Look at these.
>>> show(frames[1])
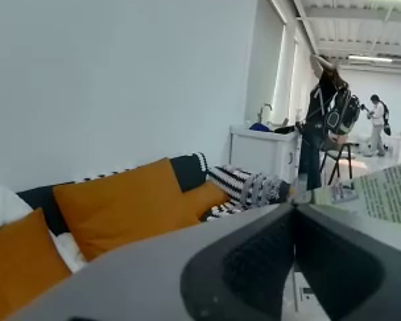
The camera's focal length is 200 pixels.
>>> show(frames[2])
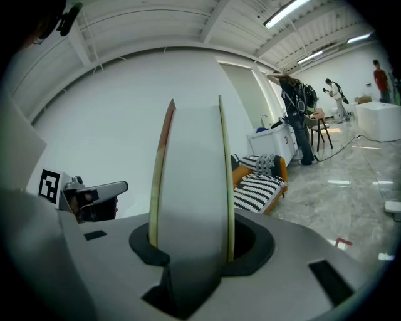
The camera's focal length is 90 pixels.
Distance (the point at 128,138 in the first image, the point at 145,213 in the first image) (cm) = 35.1
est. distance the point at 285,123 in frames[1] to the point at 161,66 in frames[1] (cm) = 173.6
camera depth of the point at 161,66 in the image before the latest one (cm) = 103.0
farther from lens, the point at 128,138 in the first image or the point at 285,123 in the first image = point at 285,123 in the first image
